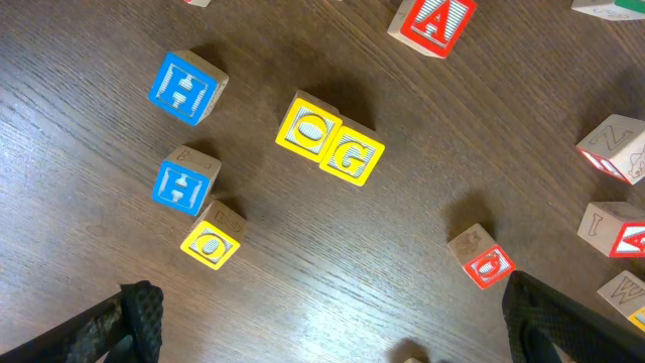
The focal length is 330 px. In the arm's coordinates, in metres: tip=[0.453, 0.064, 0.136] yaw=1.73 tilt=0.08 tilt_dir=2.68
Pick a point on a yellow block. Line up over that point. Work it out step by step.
Yellow block: pixel (355, 152)
Going straight down, the gripper lands at: (313, 165)
Error right in the image ~ 0.026 m
Error up in the image ~ 0.008 m
Image right, in the arm's axes = (cos(yaw), sin(yaw)) = (cos(1.73), sin(1.73)) = (-0.159, 0.987)
Image up, in the arm's axes = (-sin(yaw), cos(yaw)) = (-0.987, -0.159)
Move = error right * image right + error up * image up = 0.026 * (-0.159, 0.987) + 0.008 * (-0.987, -0.159) = (-0.012, 0.024) m
Target = tip + move = (0.453, 0.064) + (-0.012, 0.024) = (0.441, 0.088) m
Length of the move = sqrt((-0.012)**2 + 0.024**2) = 0.027 m
Lined up already (within 0.02 m)? 0.027 >= 0.02, so no
